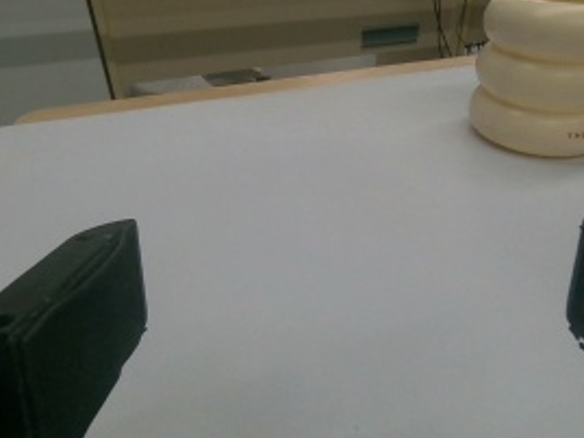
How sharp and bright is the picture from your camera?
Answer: Slightly soft and a bit dim.
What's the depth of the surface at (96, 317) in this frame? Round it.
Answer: 8 cm
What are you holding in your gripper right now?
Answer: I'm not holding anything; there is nothing between the gripper's fingers.
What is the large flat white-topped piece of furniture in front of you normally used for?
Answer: It is normally used as a surface to put things on or work at.
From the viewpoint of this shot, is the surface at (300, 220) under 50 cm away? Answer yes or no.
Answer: Yes
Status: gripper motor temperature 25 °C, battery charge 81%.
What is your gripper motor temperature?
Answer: 25 °C
